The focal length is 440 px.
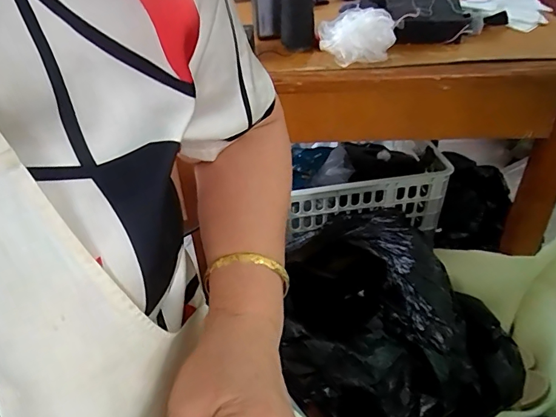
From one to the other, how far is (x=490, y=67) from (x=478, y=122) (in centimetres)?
7.6

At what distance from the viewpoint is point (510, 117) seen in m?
0.584

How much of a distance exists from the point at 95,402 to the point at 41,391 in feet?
0.090

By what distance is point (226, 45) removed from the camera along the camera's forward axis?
28.7cm

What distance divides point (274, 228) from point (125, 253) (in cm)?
15.1

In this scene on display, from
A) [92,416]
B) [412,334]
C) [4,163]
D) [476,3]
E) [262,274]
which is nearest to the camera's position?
[4,163]

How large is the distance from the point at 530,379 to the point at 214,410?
0.691 m

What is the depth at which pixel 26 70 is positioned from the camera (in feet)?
0.502

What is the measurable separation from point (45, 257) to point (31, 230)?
0.013m

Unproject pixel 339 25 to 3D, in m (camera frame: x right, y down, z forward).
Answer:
(0.081, -0.244, 0.582)

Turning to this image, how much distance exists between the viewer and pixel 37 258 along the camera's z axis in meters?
0.165

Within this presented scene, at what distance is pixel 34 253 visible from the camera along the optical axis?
16.4cm

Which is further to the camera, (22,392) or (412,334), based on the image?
(412,334)

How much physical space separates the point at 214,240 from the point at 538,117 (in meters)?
0.509

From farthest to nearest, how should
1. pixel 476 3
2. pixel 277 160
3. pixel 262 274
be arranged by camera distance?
1. pixel 476 3
2. pixel 277 160
3. pixel 262 274

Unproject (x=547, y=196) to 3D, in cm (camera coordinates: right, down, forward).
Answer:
(42.2, -2.0, 71.5)

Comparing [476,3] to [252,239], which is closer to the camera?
[252,239]

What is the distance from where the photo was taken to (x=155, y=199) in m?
0.198

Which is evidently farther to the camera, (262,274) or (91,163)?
(262,274)

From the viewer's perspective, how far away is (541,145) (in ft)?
2.215

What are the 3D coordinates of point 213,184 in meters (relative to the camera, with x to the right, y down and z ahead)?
(-0.049, -0.018, 0.329)

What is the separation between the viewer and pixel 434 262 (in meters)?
0.655

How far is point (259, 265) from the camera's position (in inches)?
11.64
